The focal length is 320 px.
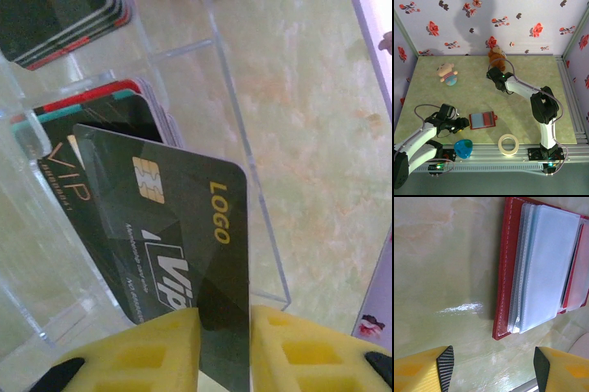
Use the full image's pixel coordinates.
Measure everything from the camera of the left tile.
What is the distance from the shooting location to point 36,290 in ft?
0.521

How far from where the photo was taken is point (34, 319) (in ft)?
0.525

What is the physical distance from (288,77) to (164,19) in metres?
0.123

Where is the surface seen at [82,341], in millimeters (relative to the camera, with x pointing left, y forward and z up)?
(61, 177, -80)

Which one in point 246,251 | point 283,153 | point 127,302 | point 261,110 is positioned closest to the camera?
point 246,251

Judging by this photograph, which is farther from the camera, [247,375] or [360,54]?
[360,54]

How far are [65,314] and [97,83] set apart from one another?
120mm

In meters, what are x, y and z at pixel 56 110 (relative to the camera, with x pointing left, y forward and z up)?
(0.043, 0.101, 0.027)

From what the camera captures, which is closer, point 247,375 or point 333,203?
point 247,375

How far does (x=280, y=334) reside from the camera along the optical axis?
0.070 m

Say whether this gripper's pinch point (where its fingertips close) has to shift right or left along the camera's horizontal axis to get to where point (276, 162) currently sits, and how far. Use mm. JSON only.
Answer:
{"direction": "right", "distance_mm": 59}

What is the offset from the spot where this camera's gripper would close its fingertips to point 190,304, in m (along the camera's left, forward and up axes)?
(0.010, 0.002, 0.005)

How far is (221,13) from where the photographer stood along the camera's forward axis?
209 millimetres

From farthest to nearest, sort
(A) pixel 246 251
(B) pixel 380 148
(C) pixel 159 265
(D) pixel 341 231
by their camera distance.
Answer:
(B) pixel 380 148 → (D) pixel 341 231 → (C) pixel 159 265 → (A) pixel 246 251

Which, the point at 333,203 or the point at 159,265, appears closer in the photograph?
the point at 159,265

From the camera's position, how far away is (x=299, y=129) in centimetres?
28.0

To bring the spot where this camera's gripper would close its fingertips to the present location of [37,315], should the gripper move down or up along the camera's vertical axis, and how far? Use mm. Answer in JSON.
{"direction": "down", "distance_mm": 22}

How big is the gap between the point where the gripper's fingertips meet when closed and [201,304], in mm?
10

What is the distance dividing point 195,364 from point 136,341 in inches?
0.73

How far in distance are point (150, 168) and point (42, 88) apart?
3.95 inches

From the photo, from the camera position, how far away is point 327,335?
0.069 meters

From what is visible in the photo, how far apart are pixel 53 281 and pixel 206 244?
11.7 centimetres

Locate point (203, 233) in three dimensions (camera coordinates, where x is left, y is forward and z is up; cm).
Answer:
(-0.2, 7.6, -0.9)

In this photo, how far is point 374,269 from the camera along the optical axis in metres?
0.440

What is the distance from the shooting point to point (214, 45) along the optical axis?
0.682ft

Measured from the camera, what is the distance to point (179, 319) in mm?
81

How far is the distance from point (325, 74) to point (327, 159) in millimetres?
83
